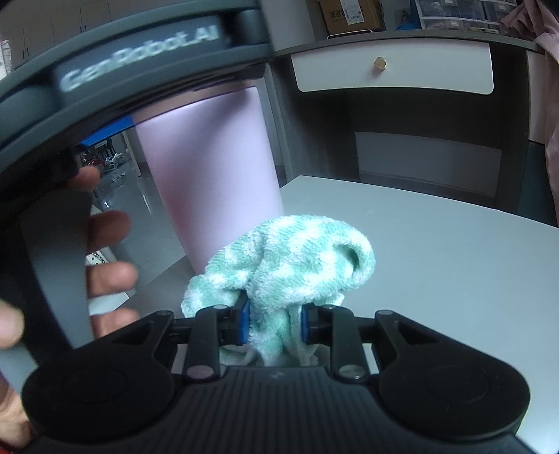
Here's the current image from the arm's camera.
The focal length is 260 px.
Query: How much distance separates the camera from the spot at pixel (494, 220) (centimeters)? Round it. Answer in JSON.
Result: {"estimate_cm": 21}
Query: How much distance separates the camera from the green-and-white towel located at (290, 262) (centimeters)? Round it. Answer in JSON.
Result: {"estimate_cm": 11}
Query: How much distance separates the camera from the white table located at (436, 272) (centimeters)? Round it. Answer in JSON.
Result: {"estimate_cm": 18}
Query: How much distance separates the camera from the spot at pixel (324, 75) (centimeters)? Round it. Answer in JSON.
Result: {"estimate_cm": 65}
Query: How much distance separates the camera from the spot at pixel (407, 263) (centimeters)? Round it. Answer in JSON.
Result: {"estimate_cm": 20}
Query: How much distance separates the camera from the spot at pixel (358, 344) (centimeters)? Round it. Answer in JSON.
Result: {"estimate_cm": 7}
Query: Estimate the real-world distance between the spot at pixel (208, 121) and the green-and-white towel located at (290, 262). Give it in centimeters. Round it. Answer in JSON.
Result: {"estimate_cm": 8}
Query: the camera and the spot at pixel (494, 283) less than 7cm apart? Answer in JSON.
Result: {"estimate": false}
